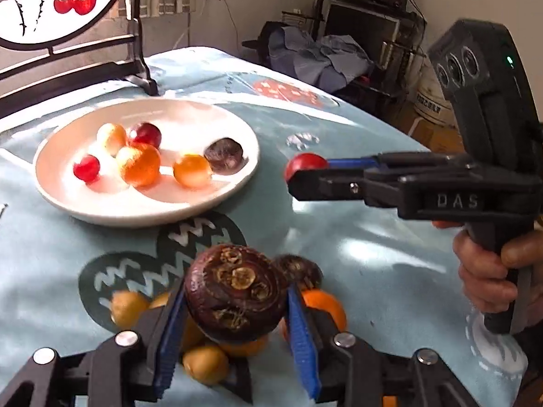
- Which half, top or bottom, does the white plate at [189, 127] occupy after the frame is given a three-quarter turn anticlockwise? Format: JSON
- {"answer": "top"}
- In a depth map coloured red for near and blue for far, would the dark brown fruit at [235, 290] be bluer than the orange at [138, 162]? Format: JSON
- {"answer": "no"}
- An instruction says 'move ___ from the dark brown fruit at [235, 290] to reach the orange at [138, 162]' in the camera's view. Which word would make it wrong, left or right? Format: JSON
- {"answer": "right"}
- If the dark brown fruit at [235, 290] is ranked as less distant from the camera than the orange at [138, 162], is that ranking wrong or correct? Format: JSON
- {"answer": "correct"}
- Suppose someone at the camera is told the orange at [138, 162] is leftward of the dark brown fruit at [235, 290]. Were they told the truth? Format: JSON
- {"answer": "yes"}
